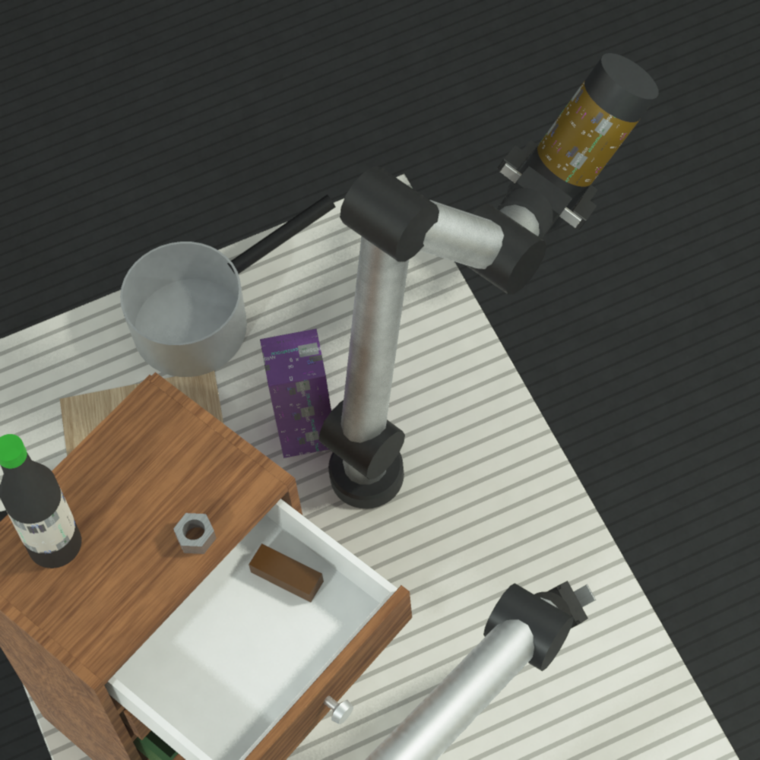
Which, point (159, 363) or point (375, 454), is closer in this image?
point (375, 454)

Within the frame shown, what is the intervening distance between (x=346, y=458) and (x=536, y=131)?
1.596m

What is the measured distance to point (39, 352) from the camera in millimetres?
2820

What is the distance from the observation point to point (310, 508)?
2676mm

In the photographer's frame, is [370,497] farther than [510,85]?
No

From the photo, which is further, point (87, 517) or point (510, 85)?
point (510, 85)

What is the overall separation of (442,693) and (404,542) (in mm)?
598

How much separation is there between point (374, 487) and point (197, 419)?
1.612ft

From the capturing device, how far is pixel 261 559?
7.202 ft

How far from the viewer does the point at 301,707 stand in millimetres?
2054

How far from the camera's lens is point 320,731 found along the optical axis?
252.2cm

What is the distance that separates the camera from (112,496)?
7.115ft

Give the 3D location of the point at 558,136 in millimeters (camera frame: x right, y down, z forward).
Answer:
(234, -319, 2565)

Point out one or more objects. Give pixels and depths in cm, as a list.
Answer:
- box (297, 390): 255.7 cm
- pot (196, 299): 284.2 cm

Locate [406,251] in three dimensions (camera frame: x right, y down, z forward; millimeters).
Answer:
(30, -146, 2241)

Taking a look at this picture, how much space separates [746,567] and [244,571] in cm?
153.9

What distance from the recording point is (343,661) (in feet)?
6.810

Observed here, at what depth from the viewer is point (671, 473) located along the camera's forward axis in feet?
11.859
